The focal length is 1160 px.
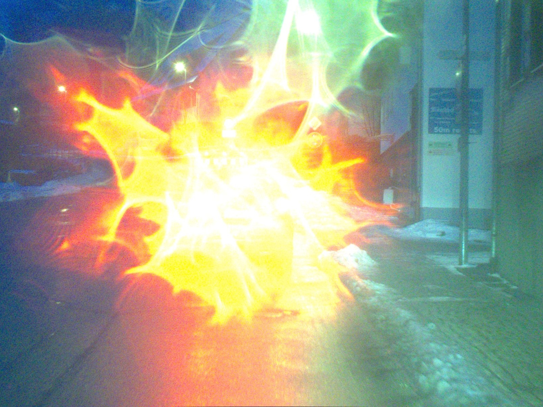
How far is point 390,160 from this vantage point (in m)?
43.5

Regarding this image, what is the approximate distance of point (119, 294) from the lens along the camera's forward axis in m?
14.7

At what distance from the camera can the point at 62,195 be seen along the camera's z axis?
42.6 metres

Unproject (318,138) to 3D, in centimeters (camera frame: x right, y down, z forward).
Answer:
(180, -249, 4466)

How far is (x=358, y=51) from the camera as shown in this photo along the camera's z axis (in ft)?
170

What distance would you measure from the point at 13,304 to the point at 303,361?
17.6ft

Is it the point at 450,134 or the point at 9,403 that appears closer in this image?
the point at 9,403

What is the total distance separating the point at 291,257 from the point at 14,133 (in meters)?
62.8

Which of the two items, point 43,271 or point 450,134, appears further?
point 450,134

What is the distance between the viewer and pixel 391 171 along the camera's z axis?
3736 cm

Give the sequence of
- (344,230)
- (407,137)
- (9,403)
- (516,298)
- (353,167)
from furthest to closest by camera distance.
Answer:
1. (353,167)
2. (407,137)
3. (344,230)
4. (516,298)
5. (9,403)

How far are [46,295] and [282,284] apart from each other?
12.8 ft

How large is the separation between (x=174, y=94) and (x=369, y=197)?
19.9m

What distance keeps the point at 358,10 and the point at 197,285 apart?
38262 mm

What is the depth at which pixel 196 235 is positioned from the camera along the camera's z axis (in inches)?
685

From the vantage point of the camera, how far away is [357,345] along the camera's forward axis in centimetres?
1069

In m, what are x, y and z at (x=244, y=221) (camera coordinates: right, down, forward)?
(-0.40, 0.27, 17.36)

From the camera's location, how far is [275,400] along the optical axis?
26.8 feet

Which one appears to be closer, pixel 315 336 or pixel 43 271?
pixel 315 336

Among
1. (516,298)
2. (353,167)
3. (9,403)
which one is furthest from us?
(353,167)

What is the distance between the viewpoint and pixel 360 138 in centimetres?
4267

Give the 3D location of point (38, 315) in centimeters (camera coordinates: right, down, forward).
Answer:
(-254, 122, 1263)

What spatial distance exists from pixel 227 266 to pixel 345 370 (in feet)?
26.7
